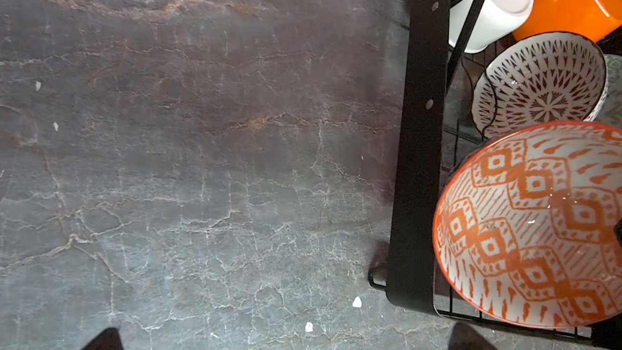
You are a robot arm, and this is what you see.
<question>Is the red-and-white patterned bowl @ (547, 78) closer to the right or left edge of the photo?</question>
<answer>right</answer>
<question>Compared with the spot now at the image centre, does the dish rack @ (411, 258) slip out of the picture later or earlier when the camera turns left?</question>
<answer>earlier</answer>
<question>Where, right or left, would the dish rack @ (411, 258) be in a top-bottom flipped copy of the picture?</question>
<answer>right</answer>
